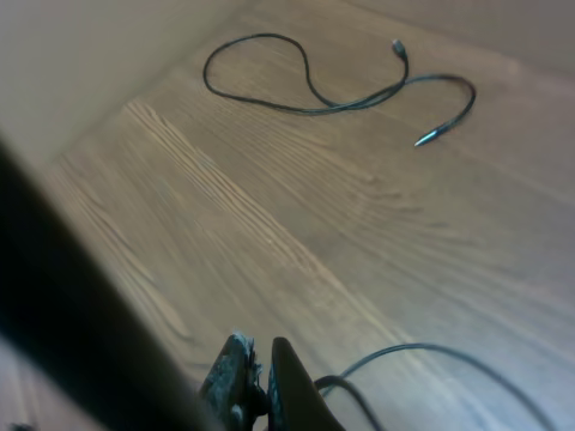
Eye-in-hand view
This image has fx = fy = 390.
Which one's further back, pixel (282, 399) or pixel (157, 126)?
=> pixel (157, 126)
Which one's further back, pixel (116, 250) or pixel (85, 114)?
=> pixel (85, 114)
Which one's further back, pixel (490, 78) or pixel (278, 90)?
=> pixel (278, 90)
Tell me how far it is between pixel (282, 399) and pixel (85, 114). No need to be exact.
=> around 74 cm
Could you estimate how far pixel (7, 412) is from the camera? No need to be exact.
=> around 44 cm
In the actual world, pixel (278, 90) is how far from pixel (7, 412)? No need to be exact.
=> around 57 cm
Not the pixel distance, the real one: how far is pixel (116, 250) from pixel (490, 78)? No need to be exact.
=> around 55 cm
